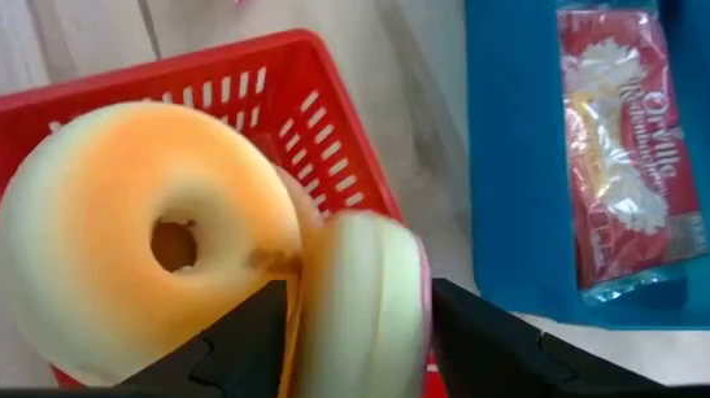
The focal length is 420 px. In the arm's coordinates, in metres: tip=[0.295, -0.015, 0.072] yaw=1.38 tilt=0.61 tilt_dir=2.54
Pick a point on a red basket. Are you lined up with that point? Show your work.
Red basket: at (11, 123)
Going straight down, the gripper lands at: (367, 301)
Gap right in the image ≈ -0.101 m
Gap up in the image ≈ 0.054 m
Image right, in the arm's axes = (cos(yaw), sin(yaw)) = (cos(1.38), sin(1.38)) = (0.190, 0.982)
Image up, in the arm's axes = (-sin(yaw), cos(yaw)) = (-0.982, 0.190)
Move = gap right × image right + gap up × image up = -0.101 × (0.190, 0.982) + 0.054 × (-0.982, 0.190) = (-0.072, -0.089) m
Goal = tip + move = (0.295, -0.015) + (-0.072, -0.089) = (0.223, -0.104) m
Length of the move = √((-0.072)² + (-0.089)²) = 0.114 m
Lined up (within 0.02 m)? 0.114 ≥ 0.02, so no
